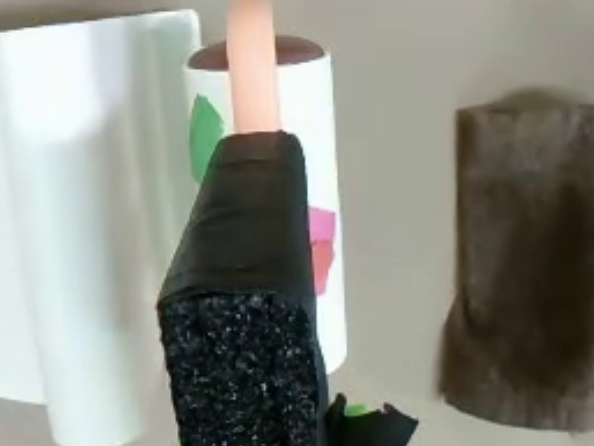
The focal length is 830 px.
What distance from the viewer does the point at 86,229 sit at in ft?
0.635

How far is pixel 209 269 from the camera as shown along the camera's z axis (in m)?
0.108

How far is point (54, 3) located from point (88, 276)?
120 mm

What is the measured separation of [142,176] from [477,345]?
0.252 m

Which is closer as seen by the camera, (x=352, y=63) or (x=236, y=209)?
(x=236, y=209)

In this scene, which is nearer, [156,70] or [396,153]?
[156,70]

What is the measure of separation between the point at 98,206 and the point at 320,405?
4.12 inches

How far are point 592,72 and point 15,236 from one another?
1.159ft

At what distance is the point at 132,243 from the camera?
0.669 feet

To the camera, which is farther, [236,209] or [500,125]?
[500,125]

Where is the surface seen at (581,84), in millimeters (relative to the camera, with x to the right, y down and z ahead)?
(157, -77, 440)

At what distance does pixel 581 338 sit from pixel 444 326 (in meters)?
0.068

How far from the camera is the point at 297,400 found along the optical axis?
0.106 metres

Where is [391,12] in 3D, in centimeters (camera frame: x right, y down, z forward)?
(4.1, -9.2, 35.4)

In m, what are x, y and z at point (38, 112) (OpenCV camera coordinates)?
(-0.059, -0.026, 0.184)

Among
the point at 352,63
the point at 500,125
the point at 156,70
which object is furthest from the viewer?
the point at 500,125

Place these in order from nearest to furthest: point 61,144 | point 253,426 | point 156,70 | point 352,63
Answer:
point 253,426 → point 61,144 → point 156,70 → point 352,63

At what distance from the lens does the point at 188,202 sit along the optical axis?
230mm

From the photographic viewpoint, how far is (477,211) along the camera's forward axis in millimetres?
398

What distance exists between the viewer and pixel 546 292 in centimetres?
39.0

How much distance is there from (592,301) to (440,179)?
3.69 inches

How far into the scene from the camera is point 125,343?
20.5cm

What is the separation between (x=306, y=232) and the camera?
0.121 metres
